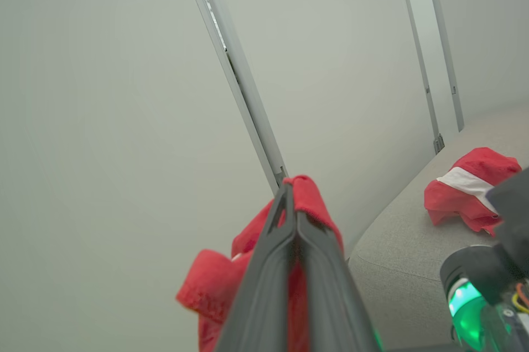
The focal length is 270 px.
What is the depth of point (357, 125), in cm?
104.3
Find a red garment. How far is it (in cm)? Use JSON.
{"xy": [454, 193], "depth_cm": 45.8}
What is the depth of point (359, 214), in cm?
105.1
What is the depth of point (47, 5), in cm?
43.1
